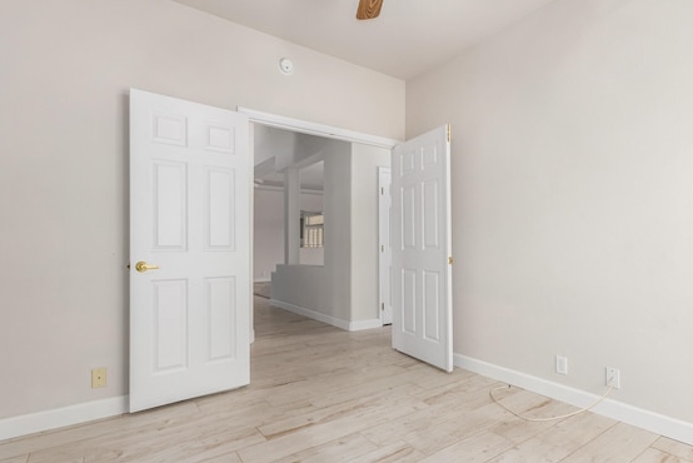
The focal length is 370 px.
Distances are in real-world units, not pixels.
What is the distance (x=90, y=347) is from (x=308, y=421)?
4.71 ft

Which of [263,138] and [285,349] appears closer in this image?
[285,349]

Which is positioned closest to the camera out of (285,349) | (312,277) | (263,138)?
(285,349)

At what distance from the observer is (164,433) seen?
216 cm

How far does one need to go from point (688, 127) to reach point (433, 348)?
229 cm

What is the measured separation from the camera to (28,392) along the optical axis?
222 centimetres

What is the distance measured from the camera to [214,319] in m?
2.72

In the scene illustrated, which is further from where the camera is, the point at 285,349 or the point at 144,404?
the point at 285,349

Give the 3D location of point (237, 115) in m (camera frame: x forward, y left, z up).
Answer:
(2.85, 0.81, 0.86)

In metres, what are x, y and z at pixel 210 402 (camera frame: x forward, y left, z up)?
(2.57, 0.92, -1.17)

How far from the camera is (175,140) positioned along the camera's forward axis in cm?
261

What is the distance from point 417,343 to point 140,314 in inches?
88.5

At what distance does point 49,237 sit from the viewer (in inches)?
90.8

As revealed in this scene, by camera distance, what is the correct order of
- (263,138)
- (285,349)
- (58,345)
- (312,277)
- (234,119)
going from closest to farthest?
(58,345) < (234,119) < (285,349) < (312,277) < (263,138)

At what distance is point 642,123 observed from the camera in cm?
213

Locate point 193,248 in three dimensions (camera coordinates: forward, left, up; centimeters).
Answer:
(264, 105, -12)

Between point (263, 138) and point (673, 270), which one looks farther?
point (263, 138)

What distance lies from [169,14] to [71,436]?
276cm

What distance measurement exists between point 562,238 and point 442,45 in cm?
190

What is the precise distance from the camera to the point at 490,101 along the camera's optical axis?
120 inches

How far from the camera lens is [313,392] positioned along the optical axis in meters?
2.72

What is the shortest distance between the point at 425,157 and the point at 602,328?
74.1 inches

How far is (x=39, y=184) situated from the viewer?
230 cm
